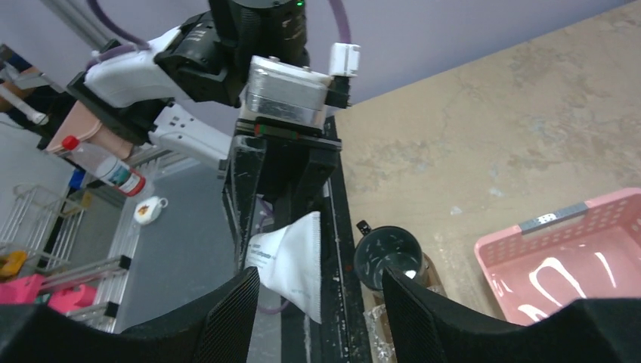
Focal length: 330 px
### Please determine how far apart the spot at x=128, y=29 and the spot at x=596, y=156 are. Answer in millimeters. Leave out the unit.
861

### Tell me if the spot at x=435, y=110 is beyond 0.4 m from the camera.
yes

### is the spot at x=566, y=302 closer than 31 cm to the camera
no

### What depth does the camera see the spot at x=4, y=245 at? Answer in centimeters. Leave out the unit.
199.6

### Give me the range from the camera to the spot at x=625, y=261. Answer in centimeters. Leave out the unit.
41.8

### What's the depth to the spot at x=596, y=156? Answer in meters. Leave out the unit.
0.505

